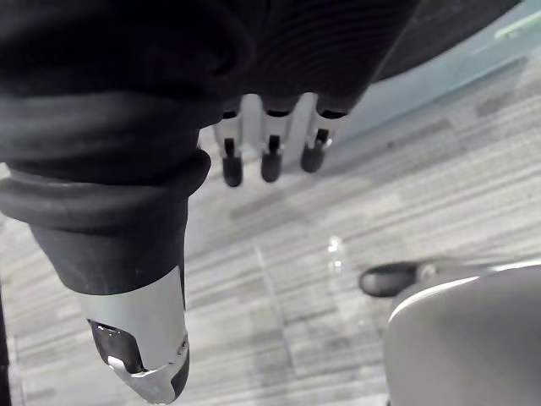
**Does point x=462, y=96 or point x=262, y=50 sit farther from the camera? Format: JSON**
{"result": "point x=462, y=96"}

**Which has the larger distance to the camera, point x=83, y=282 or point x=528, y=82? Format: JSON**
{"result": "point x=528, y=82"}

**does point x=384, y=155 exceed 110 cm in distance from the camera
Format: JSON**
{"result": false}

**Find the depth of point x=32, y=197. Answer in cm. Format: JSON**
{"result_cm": 4.8}

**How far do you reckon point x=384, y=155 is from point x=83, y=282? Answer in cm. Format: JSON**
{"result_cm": 56.3}

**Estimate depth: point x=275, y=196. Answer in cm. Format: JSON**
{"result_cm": 60.3}

